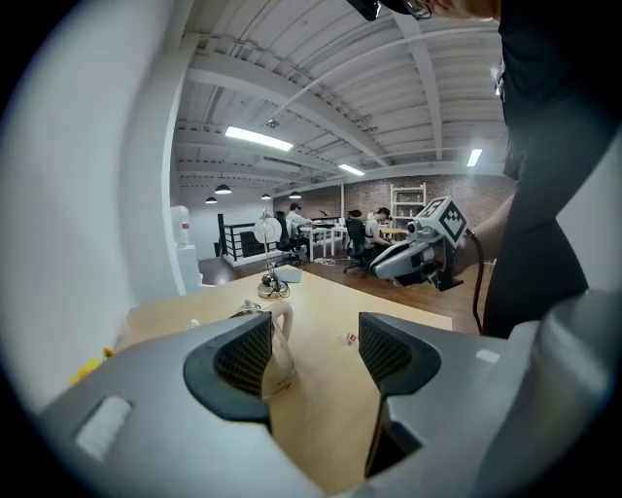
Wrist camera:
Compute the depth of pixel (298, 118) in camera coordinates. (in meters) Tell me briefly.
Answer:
Close to 2.27 m.
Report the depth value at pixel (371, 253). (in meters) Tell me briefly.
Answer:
Close to 2.65 m.
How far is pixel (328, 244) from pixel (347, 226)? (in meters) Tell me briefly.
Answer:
I get 2.36 m.
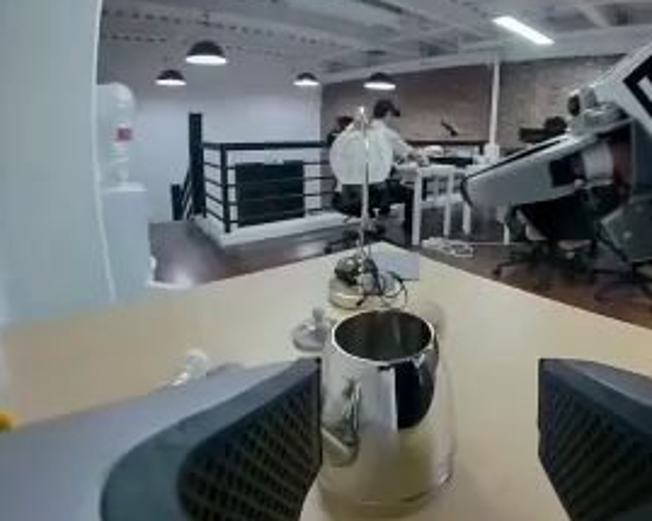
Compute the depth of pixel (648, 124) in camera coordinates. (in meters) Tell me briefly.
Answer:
Close to 0.16 m.
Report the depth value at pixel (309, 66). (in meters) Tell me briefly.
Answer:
Close to 5.68 m.
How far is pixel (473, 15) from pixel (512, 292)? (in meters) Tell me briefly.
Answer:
I get 5.14 m.
